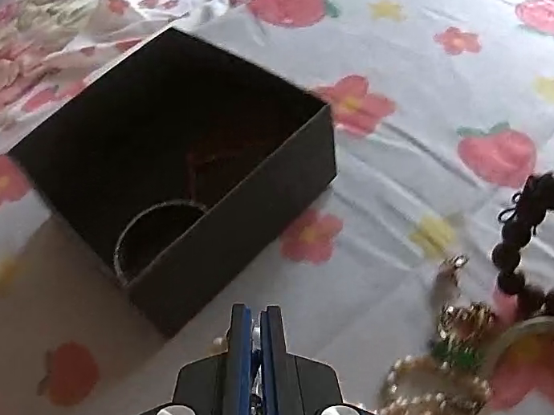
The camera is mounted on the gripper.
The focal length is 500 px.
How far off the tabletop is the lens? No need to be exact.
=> 216 millimetres
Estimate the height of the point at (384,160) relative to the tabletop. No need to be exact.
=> 0 millimetres
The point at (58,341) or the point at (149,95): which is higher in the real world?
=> the point at (149,95)
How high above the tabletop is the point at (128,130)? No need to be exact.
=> 19 millimetres
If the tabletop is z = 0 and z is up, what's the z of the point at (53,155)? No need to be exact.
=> 38 millimetres
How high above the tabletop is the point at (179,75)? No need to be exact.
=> 33 millimetres
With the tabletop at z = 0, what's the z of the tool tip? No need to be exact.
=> 93 millimetres
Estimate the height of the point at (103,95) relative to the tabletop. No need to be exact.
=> 49 millimetres
